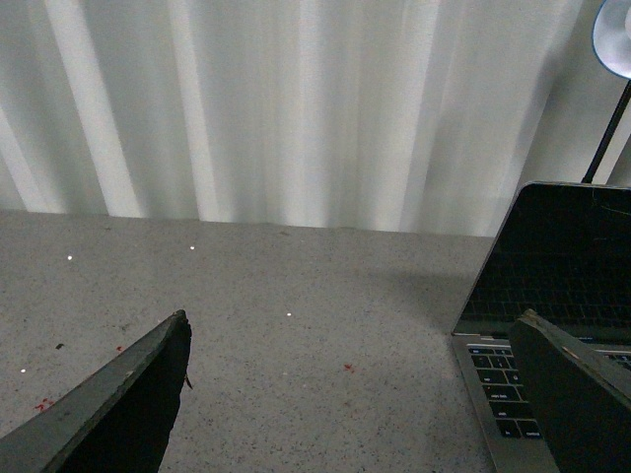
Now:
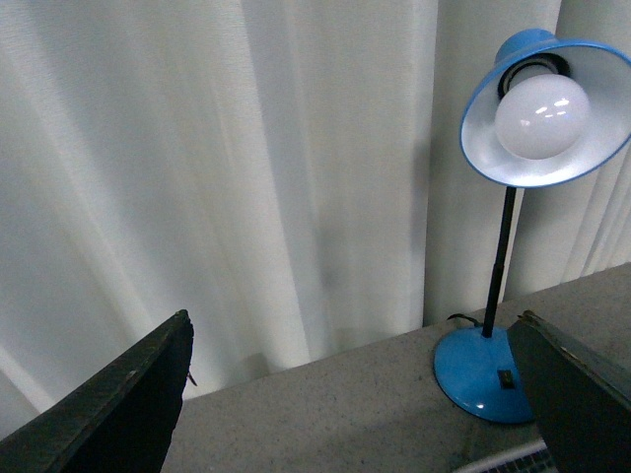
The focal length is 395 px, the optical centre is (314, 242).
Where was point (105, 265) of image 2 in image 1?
[288, 83]
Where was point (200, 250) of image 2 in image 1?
[352, 98]
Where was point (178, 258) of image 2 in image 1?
[336, 98]
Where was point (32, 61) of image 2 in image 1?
out of view
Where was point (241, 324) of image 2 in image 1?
[357, 176]
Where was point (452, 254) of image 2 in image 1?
[545, 177]
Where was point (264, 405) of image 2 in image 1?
[355, 245]
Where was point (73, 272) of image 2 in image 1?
[262, 85]
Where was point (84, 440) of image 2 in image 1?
on the gripper
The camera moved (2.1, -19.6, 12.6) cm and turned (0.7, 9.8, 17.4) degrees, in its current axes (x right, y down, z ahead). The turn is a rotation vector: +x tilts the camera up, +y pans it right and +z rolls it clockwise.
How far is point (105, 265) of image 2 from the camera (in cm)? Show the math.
Same point in image 1: (288, 83)
Lens distortion: small
With the camera's turn undone = (288, 83) rotated by (-0.7, -9.8, -17.4) degrees = (172, 109)
Shift in y = 109 − 265 = -156 px
Pixels from centre = 109 − 242 = -133 px
Depth = (focal length × move down − pixels from centre × move ahead) / shift = (395 × (-19.6) − (-133) × 12.6) / (-156) = (-7742 − (-1675.8)) / (-156) = -6066.2 / (-156) = 38.9 cm
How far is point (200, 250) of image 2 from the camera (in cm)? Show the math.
Same point in image 1: (352, 98)
Lens distortion: small
With the camera's turn undone = (352, 98) rotated by (-0.7, -9.8, -17.4) degrees = (241, 108)
Shift in y = 108 − 250 = -142 px
Pixels from centre = 108 − 242 = -134 px
Depth = (focal length × move down − pixels from centre × move ahead) / shift = (395 × (-19.6) − (-134) × 12.6) / (-142) = (-7742 − (-1688.4)) / (-142) = -6053.6 / (-142) = 42.6 cm
